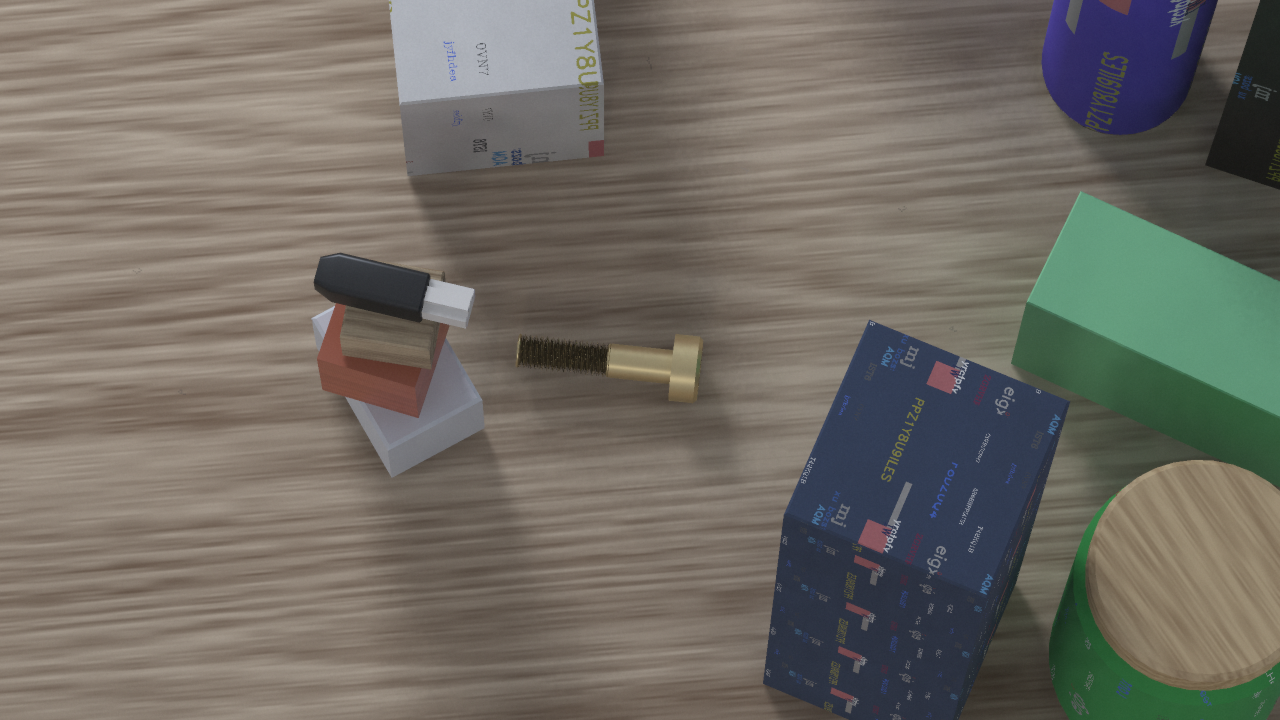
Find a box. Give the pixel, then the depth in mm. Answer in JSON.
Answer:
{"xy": [907, 531], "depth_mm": 1458}

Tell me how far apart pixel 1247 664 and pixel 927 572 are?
5.39 inches

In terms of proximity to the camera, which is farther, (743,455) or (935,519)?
(743,455)

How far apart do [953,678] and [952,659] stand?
0.021m

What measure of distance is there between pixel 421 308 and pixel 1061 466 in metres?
0.237

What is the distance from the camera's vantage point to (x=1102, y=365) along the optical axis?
1.648m

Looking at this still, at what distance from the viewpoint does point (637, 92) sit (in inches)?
67.69

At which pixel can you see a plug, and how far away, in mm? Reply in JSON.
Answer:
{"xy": [392, 290], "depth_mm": 1589}

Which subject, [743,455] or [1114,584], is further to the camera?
[743,455]

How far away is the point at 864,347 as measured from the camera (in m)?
1.475

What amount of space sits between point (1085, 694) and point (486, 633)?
8.04 inches

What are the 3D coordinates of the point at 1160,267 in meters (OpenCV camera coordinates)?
(0.172, -0.031, 1.630)

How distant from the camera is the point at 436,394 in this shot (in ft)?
5.410

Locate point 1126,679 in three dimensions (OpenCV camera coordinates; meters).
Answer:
(0.153, 0.101, 1.555)

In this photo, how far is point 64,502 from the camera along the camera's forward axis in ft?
5.486

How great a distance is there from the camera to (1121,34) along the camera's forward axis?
5.331 feet

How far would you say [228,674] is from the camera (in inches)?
65.12

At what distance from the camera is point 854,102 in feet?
5.639
